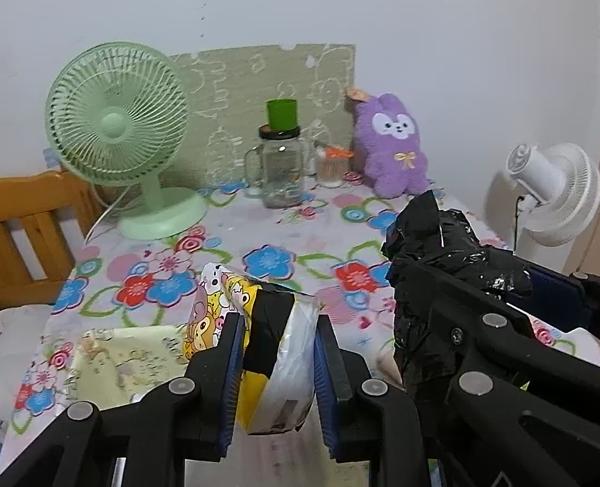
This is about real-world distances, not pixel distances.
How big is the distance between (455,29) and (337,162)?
45.1cm

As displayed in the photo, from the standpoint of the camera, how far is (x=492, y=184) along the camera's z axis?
0.865 meters

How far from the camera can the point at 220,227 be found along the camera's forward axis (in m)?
0.551

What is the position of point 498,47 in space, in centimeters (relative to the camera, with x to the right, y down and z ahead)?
(52.1, -49.2, 64.0)

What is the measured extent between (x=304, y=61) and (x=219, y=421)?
0.666m

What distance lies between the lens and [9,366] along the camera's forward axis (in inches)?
14.19

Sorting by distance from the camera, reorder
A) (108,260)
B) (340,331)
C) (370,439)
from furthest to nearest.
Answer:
1. (108,260)
2. (340,331)
3. (370,439)

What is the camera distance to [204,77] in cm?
57.2

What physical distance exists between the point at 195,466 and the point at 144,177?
0.404m

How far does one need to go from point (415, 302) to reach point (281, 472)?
0.611ft

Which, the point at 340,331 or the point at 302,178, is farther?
the point at 302,178

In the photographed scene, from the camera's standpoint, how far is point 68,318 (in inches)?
14.42

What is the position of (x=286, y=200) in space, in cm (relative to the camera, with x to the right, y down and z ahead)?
(-2.3, -7.6, 59.5)

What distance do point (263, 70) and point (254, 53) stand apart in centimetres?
4.0

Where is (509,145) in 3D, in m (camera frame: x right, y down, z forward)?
(0.613, -0.277, 0.807)

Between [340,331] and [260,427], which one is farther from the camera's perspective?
[340,331]

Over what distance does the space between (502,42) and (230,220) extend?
80.4 centimetres

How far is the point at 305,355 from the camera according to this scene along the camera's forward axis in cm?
10.6

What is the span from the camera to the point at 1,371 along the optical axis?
351 mm

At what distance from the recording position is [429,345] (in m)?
0.110

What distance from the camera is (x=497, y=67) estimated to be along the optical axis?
0.671m

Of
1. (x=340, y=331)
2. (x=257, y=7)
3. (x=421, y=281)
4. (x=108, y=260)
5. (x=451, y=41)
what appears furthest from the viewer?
(x=451, y=41)

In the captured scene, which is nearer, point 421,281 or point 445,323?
point 445,323
